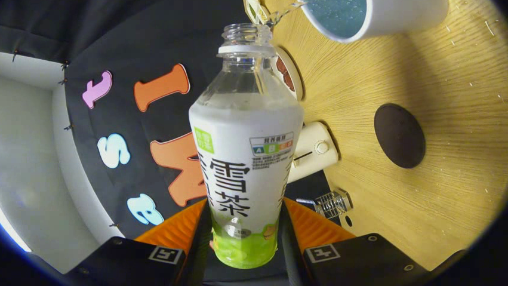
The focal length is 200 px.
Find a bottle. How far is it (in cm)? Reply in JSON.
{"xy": [245, 146], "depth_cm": 8.2}
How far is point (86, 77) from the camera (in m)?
0.931
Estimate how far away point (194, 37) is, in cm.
80.4
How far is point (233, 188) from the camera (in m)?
0.093
